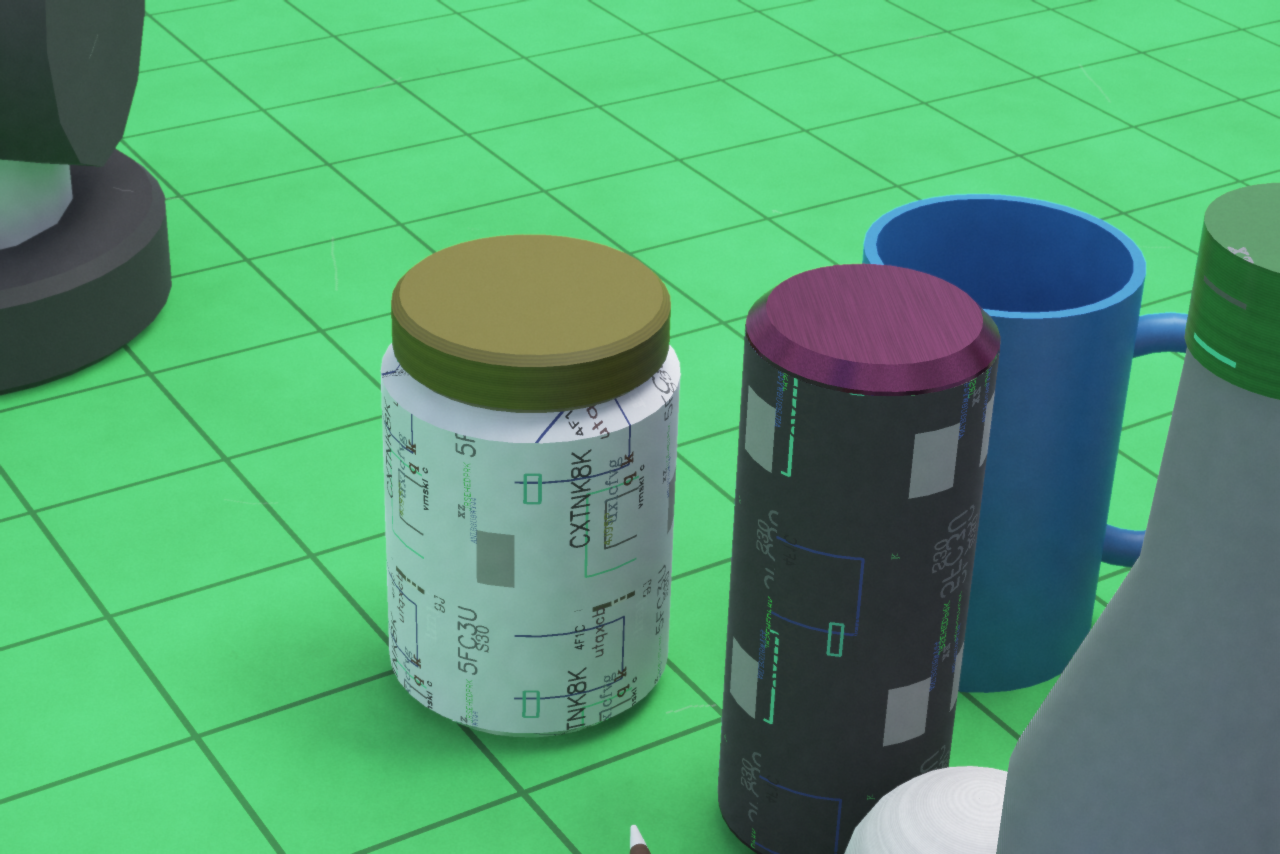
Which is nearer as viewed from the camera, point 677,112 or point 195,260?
point 195,260

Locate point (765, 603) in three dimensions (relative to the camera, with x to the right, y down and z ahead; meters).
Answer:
(0.027, 0.038, 0.499)

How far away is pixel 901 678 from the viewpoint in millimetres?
500

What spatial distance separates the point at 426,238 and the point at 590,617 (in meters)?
0.290

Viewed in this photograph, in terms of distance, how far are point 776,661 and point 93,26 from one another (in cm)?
32.4

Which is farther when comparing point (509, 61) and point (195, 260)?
point (509, 61)

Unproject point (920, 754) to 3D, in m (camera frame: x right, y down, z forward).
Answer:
(0.062, 0.073, 0.516)

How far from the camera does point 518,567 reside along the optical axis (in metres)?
0.540

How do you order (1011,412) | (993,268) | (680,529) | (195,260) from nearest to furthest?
(1011,412) → (993,268) → (680,529) → (195,260)

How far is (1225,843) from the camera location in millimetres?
315

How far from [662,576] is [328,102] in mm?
403

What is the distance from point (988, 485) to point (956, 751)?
0.067m

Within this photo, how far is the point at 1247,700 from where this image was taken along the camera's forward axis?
311 mm

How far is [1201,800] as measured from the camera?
0.315 m

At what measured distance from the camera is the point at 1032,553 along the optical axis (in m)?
0.574

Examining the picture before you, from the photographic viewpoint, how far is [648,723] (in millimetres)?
579

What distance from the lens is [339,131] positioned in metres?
0.889
